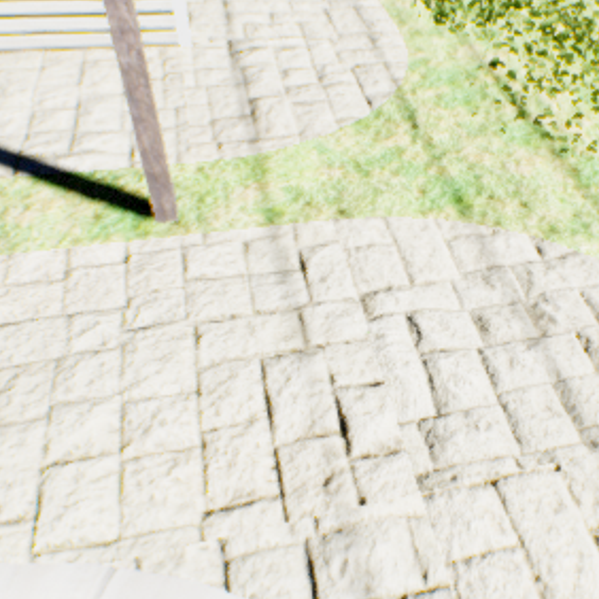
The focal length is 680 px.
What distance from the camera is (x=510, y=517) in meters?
3.40

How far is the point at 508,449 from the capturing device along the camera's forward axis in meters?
3.71

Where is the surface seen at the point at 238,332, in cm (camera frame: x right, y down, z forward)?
(-35, 21, 453)

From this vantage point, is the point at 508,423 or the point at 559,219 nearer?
the point at 508,423

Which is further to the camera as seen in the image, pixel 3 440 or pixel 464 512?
pixel 3 440

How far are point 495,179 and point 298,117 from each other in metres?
2.01

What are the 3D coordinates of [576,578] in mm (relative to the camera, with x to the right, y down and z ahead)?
(1360, 1377, 3126)

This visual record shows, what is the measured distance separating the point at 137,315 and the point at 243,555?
74.1 inches

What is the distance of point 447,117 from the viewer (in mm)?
6584

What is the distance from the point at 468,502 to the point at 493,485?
181mm

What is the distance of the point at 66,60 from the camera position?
7.57 metres

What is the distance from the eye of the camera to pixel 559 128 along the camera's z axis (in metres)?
6.39

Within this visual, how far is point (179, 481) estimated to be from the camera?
375 cm

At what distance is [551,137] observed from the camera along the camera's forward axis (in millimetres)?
6193

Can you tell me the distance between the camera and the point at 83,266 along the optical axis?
16.7 feet

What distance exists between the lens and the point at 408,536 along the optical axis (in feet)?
11.1

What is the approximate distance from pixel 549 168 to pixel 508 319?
209 centimetres

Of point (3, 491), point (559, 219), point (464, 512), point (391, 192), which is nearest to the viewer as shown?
point (464, 512)

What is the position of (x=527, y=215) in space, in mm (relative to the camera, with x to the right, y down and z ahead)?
(1886, -695, 5348)

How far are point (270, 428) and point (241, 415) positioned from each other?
20 centimetres

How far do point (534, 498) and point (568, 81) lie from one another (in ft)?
17.6

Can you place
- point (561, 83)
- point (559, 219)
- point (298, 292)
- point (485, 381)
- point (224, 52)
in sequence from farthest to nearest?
point (224, 52) → point (561, 83) → point (559, 219) → point (298, 292) → point (485, 381)

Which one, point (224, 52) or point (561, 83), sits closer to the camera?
point (561, 83)
